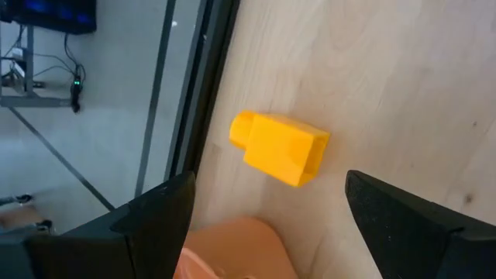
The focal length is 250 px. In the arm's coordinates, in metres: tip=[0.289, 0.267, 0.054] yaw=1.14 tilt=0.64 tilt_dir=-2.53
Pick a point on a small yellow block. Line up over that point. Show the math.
Small yellow block: pixel (280, 147)
Going straight down, the gripper lands at: (300, 175)
Gap right in the picture: about -0.011 m
Gap up in the picture: about 0.015 m
Picture right, in the arm's axes = (cos(yaw), sin(yaw)) = (cos(1.14), sin(1.14)) = (0.418, 0.909)
Picture up, in the arm's axes = (-sin(yaw), cos(yaw)) = (-0.909, 0.418)
Move = gap right * picture right + gap up * picture up = -0.011 * (0.418, 0.909) + 0.015 * (-0.909, 0.418) = (-0.018, -0.004) m
Goal = tip + move = (0.289, 0.267) + (-0.018, -0.004) = (0.271, 0.263) m
Length of the move = sqrt((-0.018)^2 + (-0.004)^2) = 0.018 m
Lined up already (within 0.02 m)? 0.018 < 0.02, so yes
